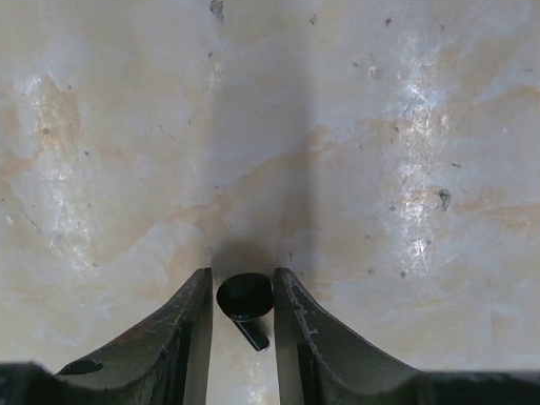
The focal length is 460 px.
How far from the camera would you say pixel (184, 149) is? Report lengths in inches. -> 5.4
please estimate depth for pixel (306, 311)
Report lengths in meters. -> 0.103
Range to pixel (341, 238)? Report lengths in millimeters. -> 144
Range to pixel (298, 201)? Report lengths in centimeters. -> 14.1
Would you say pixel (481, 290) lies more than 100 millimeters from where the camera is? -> yep
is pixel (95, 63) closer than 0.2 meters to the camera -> yep
